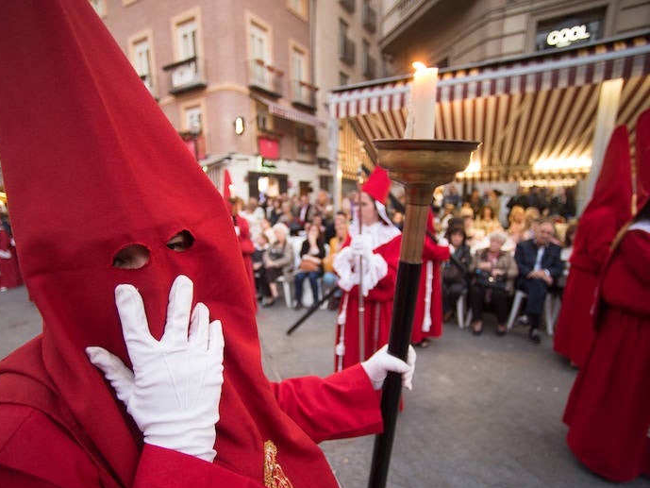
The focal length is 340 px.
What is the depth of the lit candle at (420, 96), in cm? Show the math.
Endpoints: (425, 64), (418, 139)
Actual span ≈ 17.8 cm
Span in the image = √((425 − 418)² + (139 − 64)²) = 75 px
Depth = focal length × actual span ÷ span in the image = 340 × 17.8 ÷ 75 = 80.7 cm
